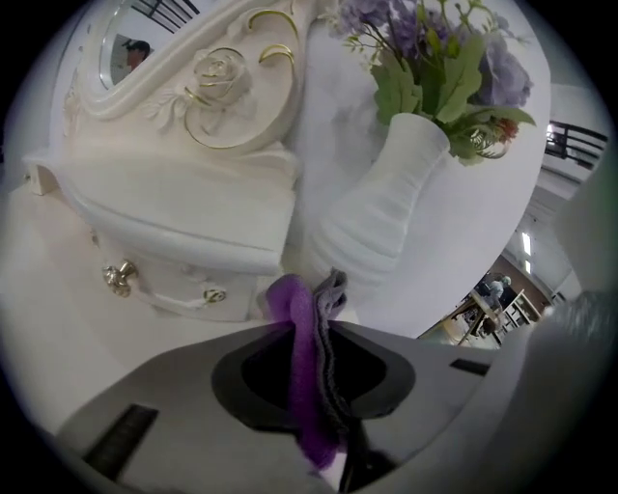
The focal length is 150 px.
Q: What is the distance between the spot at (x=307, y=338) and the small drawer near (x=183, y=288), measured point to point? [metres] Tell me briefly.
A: Straight line: 0.082 m.
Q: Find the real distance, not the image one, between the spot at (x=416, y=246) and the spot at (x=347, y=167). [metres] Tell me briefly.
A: Just about 0.202 m.
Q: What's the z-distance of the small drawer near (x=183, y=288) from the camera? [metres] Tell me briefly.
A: Depth: 0.068 m.
